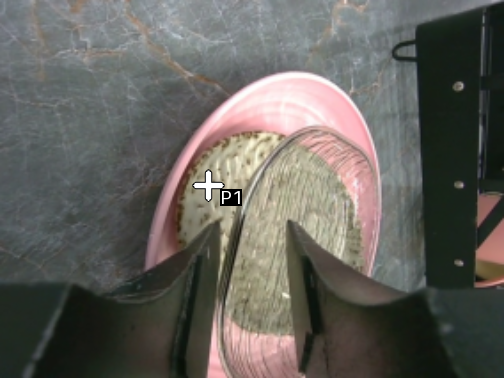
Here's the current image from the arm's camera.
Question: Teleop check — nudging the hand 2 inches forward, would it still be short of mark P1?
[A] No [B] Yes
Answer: [A] No

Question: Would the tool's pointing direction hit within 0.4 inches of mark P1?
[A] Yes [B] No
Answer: [B] No

